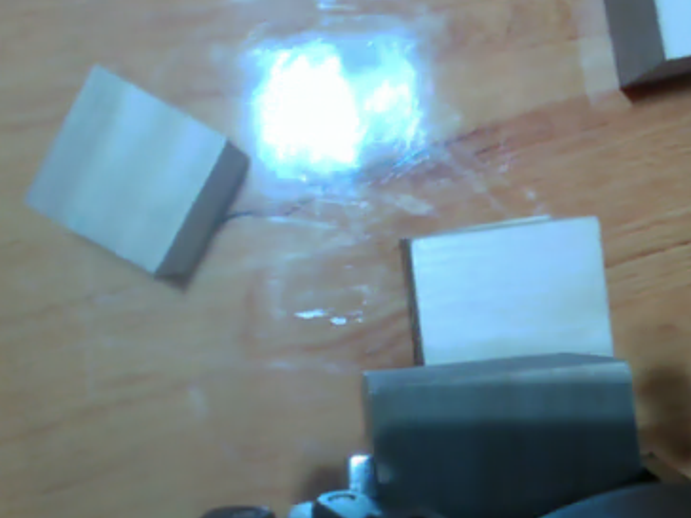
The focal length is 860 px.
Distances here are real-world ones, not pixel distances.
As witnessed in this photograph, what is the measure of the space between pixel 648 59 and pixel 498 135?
0.235 ft

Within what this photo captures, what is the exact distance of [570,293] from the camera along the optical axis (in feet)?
0.89

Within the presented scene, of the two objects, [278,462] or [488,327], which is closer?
[488,327]

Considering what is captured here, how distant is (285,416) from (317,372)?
0.082 ft

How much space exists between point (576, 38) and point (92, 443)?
28.7cm

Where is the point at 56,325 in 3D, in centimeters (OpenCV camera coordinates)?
(-13.2, 3.0, 39.5)

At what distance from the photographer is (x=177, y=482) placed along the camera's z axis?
1.296 feet

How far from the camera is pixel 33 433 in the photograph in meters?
0.40

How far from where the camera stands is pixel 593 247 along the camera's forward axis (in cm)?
27.2

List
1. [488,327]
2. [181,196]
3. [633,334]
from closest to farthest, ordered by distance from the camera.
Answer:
[488,327]
[181,196]
[633,334]

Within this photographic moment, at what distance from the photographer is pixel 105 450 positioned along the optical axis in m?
0.40

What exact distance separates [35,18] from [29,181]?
0.241 ft

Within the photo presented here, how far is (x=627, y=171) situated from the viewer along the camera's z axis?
38.9 cm

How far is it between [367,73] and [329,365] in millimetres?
134

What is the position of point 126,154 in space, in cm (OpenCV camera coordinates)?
(-8.5, -4.0, 33.4)

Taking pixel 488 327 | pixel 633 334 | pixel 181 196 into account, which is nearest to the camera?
pixel 488 327

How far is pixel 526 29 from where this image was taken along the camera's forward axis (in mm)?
389

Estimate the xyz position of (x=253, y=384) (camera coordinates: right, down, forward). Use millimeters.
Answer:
(-42, 58, 394)

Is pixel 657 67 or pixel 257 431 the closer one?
pixel 657 67

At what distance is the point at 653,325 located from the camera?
1.279ft

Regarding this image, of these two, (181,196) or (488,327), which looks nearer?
(488,327)

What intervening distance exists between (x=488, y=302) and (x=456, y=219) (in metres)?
0.12

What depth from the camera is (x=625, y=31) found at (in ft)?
1.21
